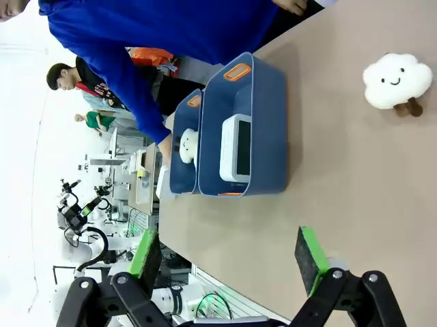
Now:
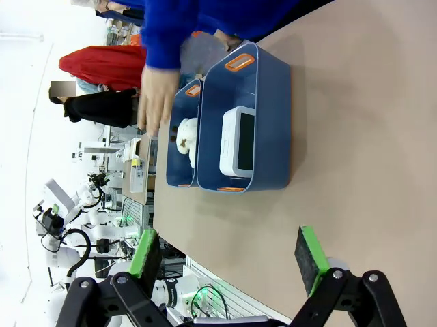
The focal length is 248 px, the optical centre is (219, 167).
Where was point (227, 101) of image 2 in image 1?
[226, 110]
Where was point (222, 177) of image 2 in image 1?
[222, 183]
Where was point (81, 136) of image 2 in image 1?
[87, 149]
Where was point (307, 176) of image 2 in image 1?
[304, 179]
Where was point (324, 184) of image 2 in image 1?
[320, 186]
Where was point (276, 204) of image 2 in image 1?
[275, 208]
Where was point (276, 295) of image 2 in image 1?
[276, 298]
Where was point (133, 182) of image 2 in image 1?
[139, 193]
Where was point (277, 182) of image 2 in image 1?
[275, 186]
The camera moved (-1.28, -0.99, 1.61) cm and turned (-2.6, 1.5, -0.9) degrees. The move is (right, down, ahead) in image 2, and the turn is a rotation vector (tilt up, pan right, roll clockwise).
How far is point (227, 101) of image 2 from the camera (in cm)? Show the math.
In image 1: (226, 110)
Lens distortion: small
With the camera's turn undone = (226, 110) rotated by (2.6, -1.5, 0.9) degrees = (221, 98)
Shift in x = 221 - 227 = -6 px, too small to triangulate
Estimated depth ~ 58.7 cm
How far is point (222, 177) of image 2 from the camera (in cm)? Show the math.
In image 1: (222, 183)
Lens distortion: small
With the camera's turn undone = (222, 183) rotated by (2.6, -1.5, 0.9) degrees = (215, 172)
Shift in x = 215 - 222 = -7 px, too small to triangulate
Estimated depth ~ 57.5 cm
